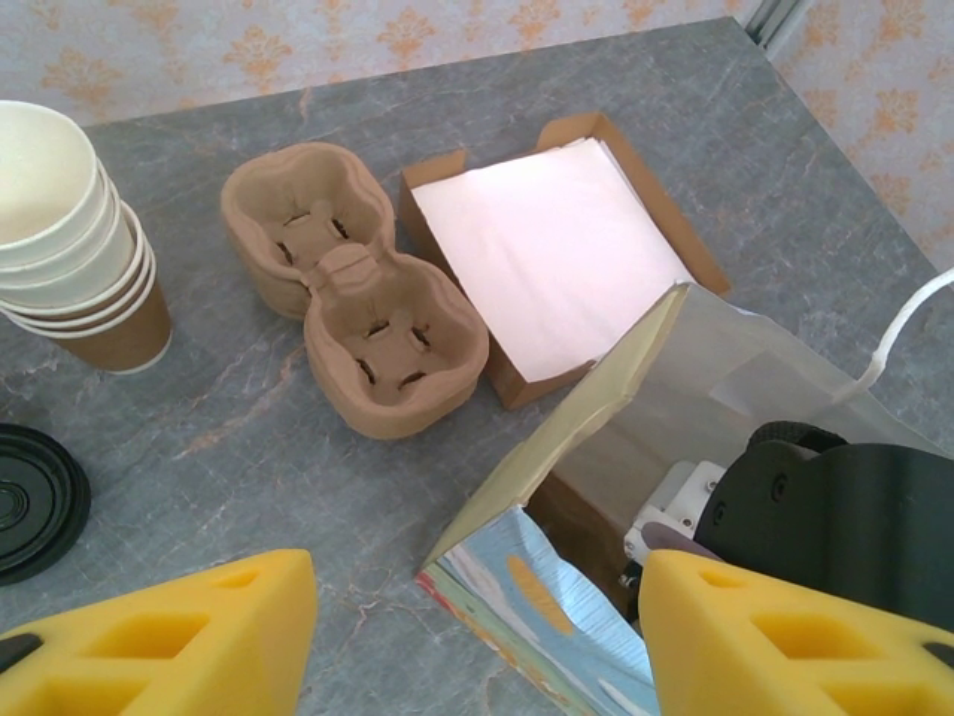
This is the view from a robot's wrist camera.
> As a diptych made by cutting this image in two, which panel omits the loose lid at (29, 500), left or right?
right
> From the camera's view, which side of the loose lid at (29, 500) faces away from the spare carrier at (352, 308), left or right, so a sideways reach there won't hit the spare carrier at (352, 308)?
left
